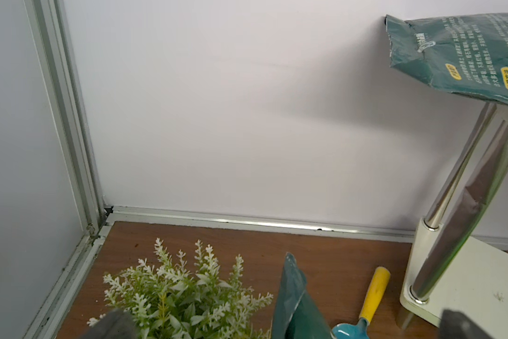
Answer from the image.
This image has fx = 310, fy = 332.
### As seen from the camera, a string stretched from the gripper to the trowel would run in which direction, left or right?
Right.

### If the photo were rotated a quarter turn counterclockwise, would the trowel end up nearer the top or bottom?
Top.

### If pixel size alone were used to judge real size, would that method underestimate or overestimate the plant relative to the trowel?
Overestimate.

